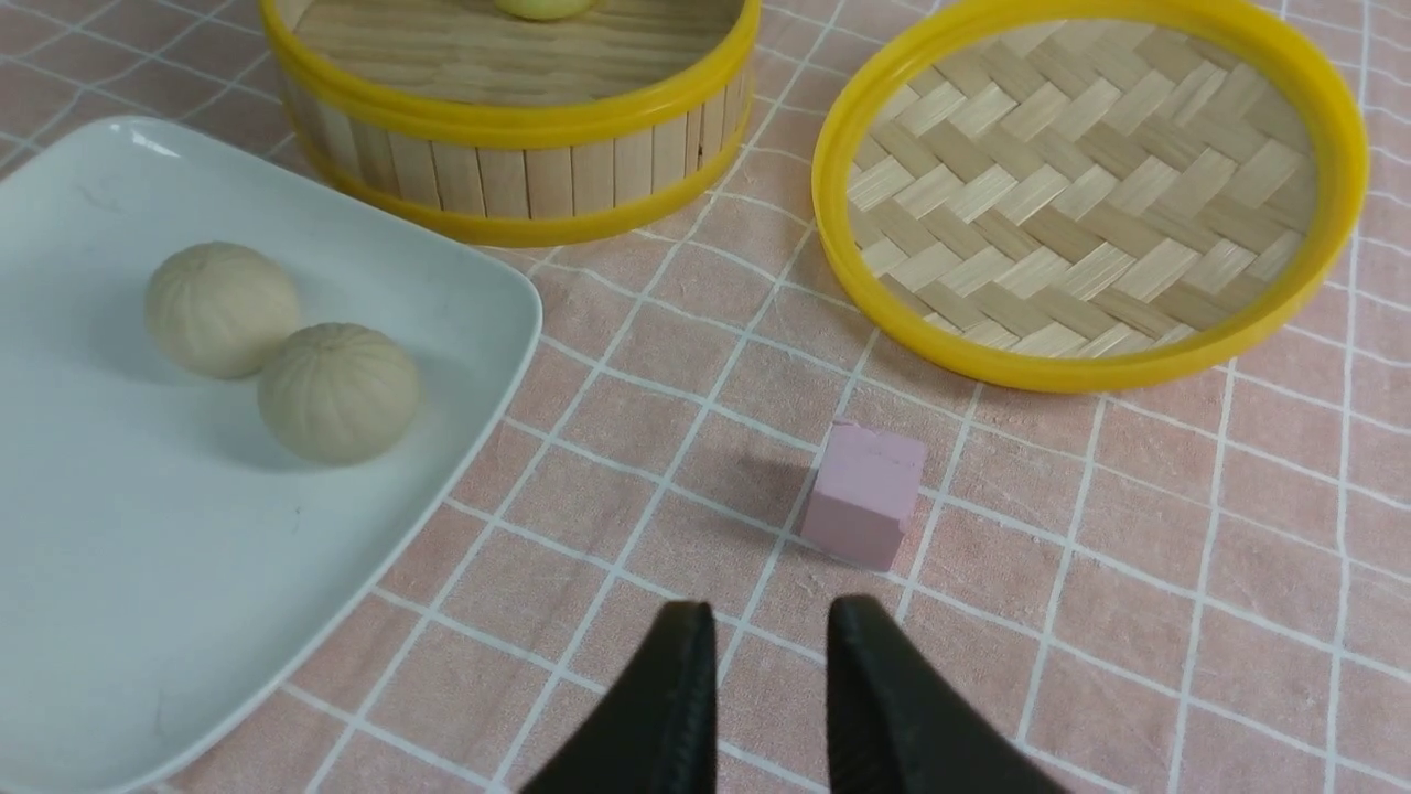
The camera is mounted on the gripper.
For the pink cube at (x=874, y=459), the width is 3.4 cm.
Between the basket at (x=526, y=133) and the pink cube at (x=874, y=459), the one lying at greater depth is the basket.
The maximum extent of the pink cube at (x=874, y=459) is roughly 4.7 cm.
